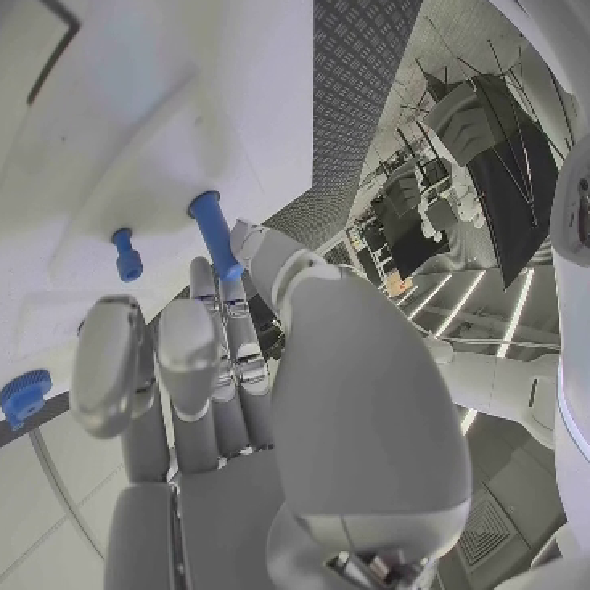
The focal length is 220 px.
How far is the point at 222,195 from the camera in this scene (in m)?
0.13

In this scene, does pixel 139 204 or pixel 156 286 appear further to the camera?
pixel 156 286

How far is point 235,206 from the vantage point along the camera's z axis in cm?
15.7

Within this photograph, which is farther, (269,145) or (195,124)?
(269,145)

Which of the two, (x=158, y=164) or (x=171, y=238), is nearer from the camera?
(x=158, y=164)

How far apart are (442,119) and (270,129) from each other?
1.50m

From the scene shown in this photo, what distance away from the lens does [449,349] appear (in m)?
0.35

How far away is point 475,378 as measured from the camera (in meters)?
0.31

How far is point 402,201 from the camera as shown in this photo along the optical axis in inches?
62.56

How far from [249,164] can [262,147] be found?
0.01 meters

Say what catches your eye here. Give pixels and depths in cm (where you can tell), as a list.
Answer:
- board (155, 95)
- blue peg (214, 233): 11.4 cm

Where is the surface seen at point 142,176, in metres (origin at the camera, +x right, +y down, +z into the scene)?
(-0.067, -0.044, 0.077)

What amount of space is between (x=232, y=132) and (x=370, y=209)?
279.7 centimetres

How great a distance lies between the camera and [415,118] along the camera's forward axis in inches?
60.94

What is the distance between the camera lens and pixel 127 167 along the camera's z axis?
68 millimetres

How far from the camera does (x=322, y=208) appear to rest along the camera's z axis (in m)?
0.32

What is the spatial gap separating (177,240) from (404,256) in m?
2.68

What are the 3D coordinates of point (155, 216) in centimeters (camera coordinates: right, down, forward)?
(-7.7, -3.7, 10.3)
